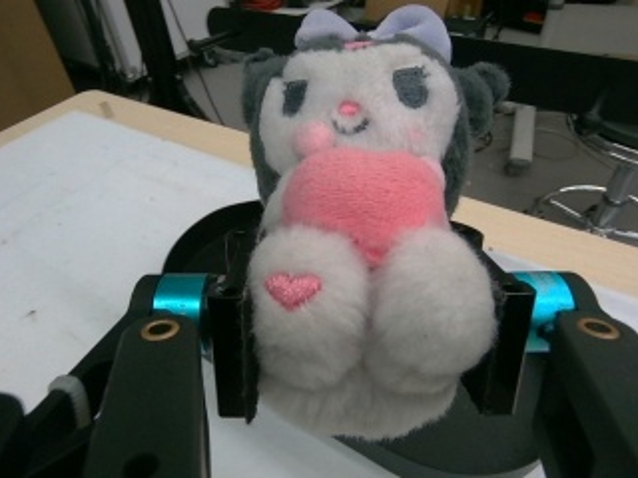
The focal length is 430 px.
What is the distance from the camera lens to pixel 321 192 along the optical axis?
7.1cm

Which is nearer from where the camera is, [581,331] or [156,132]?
[581,331]

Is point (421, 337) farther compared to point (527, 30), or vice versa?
point (527, 30)

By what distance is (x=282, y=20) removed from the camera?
24.4 cm

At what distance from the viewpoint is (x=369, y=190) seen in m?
0.070

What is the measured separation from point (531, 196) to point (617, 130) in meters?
0.682

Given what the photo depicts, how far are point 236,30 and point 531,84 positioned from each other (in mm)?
171

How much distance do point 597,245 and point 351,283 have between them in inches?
15.90

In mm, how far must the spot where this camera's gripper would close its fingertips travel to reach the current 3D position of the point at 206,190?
366

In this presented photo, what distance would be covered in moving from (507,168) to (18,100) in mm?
1964

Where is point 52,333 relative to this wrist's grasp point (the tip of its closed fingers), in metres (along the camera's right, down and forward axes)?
(-0.212, 0.067, 0.216)

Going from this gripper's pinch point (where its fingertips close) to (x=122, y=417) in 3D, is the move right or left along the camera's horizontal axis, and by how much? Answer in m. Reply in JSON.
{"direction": "left", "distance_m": 0.029}

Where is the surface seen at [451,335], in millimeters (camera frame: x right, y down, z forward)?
(19, 14, 62)

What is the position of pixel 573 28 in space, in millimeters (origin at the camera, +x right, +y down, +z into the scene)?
(862, -715, 1489)

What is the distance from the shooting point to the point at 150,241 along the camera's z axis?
0.399 m

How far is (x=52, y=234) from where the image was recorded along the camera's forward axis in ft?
1.366

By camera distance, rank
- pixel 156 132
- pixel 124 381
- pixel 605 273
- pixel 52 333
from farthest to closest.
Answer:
pixel 156 132 → pixel 605 273 → pixel 52 333 → pixel 124 381

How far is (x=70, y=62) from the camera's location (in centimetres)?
216.6

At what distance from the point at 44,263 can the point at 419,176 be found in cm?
41.4

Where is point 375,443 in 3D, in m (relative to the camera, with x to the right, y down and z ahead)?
(0.030, 0.110, 0.233)

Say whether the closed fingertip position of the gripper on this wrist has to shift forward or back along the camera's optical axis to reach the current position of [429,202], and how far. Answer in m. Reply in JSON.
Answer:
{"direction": "back", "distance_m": 0.040}

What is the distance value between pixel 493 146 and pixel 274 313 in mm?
1859

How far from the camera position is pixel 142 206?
17.35 inches

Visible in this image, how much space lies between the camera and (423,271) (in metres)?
0.064

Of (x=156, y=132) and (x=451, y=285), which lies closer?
(x=451, y=285)

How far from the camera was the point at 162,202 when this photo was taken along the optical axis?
1.451 feet

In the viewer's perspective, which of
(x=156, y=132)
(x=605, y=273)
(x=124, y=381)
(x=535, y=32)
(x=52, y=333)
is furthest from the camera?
(x=535, y=32)
